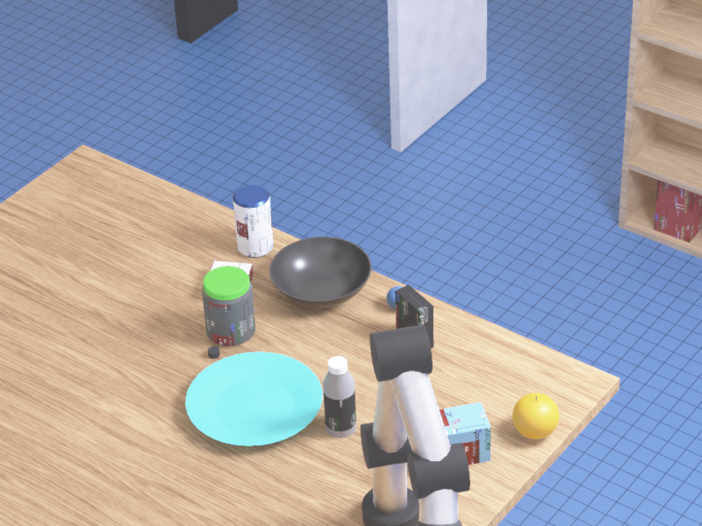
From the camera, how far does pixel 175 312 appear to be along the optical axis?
134.82 inches

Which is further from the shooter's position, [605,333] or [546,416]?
[605,333]

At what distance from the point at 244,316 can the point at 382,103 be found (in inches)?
88.76

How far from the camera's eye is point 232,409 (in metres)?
3.219

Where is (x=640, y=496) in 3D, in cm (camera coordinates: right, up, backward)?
(63.5, -51.4, -426.3)

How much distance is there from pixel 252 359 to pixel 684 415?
59.09 inches

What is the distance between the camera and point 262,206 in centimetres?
346.7

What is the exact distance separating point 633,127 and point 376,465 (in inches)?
83.62

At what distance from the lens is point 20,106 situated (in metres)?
5.534

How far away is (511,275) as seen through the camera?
15.976 feet

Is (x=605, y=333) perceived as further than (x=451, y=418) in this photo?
Yes

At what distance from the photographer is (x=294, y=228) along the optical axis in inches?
198.85

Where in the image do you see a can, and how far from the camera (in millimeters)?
(253, 221), 3479 millimeters

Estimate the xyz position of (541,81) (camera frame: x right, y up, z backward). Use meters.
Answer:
(0.545, 0.520, -5.541)

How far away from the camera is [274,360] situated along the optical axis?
10.795 feet

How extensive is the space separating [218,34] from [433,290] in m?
1.360

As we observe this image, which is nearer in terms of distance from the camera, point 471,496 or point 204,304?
point 471,496

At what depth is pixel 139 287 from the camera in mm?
3483

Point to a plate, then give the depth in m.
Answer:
(254, 398), 3.239 m
